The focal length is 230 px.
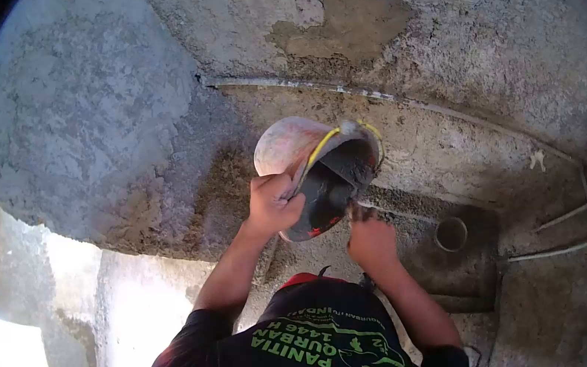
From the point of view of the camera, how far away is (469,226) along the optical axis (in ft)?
3.91

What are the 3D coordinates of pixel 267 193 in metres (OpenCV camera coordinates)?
(-0.040, 0.015, 0.347)

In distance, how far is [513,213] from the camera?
1.01 meters

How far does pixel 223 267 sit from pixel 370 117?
32.08 inches

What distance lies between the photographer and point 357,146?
1.715 feet

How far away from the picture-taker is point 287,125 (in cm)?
49.1

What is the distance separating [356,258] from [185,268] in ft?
5.69

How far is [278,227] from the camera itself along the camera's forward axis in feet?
1.23

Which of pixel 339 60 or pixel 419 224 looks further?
pixel 419 224

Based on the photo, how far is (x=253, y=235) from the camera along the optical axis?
378 millimetres

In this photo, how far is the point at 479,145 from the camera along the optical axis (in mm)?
730

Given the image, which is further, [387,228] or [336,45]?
[336,45]

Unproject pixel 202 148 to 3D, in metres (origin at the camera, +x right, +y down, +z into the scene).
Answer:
(-0.427, -0.168, 1.006)

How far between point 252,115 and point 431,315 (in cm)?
116.4

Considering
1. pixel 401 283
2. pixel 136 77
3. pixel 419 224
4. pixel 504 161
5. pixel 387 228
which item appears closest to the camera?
pixel 401 283

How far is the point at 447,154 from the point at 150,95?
126.8 cm

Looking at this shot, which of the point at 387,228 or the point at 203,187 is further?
the point at 203,187

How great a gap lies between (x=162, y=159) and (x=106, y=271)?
2162 millimetres

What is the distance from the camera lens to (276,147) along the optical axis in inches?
18.30

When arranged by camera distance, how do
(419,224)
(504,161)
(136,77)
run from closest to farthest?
1. (136,77)
2. (504,161)
3. (419,224)

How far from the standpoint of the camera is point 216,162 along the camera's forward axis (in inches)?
44.17

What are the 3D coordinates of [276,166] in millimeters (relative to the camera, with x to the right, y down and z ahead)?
(-35, -35, 458)

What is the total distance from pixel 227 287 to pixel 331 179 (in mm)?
389
